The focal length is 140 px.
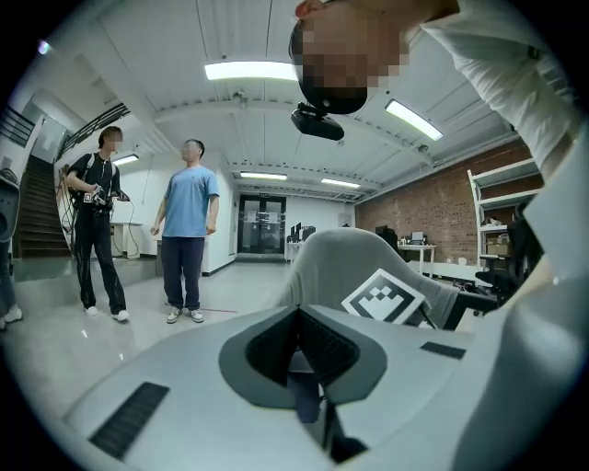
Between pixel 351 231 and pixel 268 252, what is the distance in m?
4.57

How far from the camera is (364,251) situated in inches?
14.78

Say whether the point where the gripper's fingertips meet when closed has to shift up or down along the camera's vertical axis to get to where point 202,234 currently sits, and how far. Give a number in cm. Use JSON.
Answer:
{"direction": "up", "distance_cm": 6.9}

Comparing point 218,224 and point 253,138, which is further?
point 218,224

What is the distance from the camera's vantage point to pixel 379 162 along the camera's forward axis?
2974mm

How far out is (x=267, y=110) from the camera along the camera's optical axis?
1.59m

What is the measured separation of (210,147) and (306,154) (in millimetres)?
2262

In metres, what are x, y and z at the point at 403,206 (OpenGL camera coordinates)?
(3.131, 0.842, -3.304)

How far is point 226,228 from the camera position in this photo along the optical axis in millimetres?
3657

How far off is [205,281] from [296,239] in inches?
92.24

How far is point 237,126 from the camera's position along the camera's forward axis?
2066 mm

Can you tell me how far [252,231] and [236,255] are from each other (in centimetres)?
103.9

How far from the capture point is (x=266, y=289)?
217.2 cm

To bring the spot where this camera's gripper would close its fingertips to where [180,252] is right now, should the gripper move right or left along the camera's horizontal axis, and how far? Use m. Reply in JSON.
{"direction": "left", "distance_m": 1.026}

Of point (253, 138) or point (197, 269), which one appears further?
point (253, 138)

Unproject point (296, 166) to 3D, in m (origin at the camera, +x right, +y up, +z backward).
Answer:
(0.077, 1.917, -3.543)

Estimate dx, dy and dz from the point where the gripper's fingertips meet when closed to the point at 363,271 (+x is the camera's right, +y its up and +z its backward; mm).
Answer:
(191, -49, -252)

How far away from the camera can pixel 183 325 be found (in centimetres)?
91.0

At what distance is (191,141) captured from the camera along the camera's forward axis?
3.215 ft

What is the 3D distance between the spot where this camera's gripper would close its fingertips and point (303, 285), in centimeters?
20.4

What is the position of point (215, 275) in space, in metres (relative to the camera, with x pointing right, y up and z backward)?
(-1.704, -0.867, -2.723)

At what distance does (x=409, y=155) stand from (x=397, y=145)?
0.81 metres

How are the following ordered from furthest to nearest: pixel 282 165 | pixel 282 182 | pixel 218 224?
pixel 282 182
pixel 282 165
pixel 218 224

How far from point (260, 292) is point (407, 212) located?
4.13m

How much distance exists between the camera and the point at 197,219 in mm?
1046

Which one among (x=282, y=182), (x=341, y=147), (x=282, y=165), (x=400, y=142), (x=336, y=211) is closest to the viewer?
(x=400, y=142)

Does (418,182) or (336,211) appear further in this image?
(336,211)
